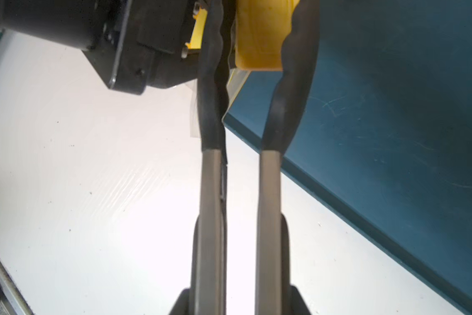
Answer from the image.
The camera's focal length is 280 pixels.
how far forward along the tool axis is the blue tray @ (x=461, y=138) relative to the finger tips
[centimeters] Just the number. 11.9
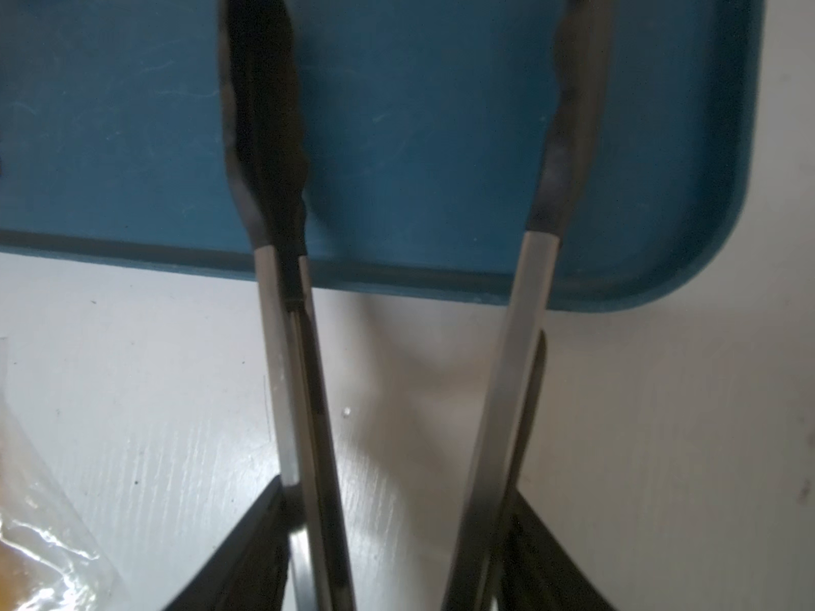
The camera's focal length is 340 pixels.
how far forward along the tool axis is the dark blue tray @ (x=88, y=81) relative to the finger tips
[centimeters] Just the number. 10.3
